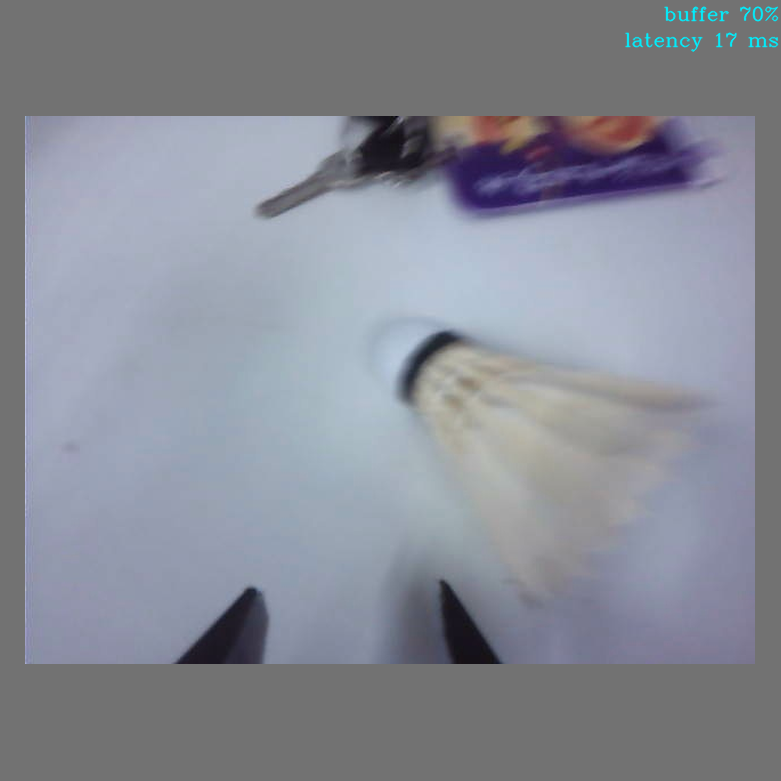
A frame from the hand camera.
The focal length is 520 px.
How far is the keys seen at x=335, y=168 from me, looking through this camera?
209 millimeters
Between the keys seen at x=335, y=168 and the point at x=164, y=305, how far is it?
86 millimeters
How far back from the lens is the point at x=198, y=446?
156 millimeters
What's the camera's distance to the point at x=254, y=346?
173 millimeters
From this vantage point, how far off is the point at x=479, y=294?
184 millimeters
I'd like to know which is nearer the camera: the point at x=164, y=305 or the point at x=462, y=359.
the point at x=462, y=359
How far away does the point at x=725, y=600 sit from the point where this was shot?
140 millimeters
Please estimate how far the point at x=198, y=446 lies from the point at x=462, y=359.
84 millimeters
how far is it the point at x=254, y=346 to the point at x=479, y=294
80 millimeters
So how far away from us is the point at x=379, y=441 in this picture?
158 millimeters
